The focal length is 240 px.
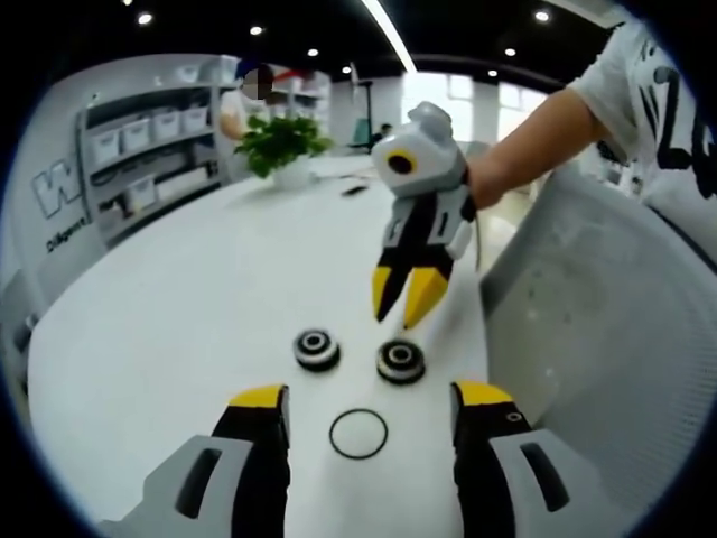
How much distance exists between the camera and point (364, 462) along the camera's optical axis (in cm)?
13.2

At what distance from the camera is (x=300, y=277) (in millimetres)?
331

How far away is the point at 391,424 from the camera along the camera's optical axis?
15.9 centimetres

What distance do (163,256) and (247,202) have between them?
0.380m

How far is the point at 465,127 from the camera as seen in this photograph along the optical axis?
372.6 cm

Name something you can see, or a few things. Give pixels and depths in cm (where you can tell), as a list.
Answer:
- table (169, 315): 25.8 cm
- loose rubber ring (359, 433)

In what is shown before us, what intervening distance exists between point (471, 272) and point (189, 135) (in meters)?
2.482

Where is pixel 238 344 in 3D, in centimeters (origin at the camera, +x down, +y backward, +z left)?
(7.5, -22.5, 13.9)

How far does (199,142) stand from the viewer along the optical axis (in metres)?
1.917

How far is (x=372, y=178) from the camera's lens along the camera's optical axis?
0.906m

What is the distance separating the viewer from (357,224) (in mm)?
488

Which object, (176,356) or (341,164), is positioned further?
(341,164)

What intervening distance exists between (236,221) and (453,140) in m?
0.580

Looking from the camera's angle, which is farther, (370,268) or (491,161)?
(370,268)

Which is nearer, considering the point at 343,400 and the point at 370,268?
the point at 343,400

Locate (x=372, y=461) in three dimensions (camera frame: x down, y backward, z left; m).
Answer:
(0.133, -0.133, -0.005)

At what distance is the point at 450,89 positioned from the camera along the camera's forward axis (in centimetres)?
343.4

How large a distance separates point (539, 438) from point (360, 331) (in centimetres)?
20.7
